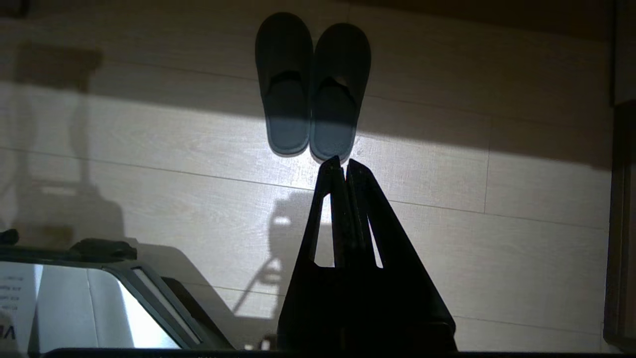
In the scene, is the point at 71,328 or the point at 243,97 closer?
the point at 71,328

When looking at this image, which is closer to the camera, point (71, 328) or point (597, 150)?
point (71, 328)

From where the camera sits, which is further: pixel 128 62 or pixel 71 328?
pixel 128 62

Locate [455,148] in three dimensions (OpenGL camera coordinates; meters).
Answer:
(0.265, 0.059, -0.613)

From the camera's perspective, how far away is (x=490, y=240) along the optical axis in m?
0.60

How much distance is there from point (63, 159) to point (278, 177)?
0.39 metres

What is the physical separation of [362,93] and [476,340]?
0.50 m

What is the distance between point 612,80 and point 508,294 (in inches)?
19.13

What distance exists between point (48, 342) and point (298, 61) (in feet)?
1.66

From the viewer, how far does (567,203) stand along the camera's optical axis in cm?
61.1

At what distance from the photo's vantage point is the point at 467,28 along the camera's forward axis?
2.107ft

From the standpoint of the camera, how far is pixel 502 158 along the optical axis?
0.61 metres

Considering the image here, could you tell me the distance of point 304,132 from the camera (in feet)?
1.92

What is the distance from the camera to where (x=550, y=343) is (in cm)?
58.1

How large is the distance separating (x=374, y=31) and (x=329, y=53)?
0.12m

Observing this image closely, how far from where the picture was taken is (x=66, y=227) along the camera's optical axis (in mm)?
566

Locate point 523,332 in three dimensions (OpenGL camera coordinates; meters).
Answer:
(0.380, -0.283, -0.581)

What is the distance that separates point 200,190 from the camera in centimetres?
58.5

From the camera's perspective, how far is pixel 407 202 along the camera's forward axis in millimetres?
599

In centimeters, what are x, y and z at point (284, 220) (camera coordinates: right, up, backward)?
(-6.2, -7.4, -58.5)

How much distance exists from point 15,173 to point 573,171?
104.9cm
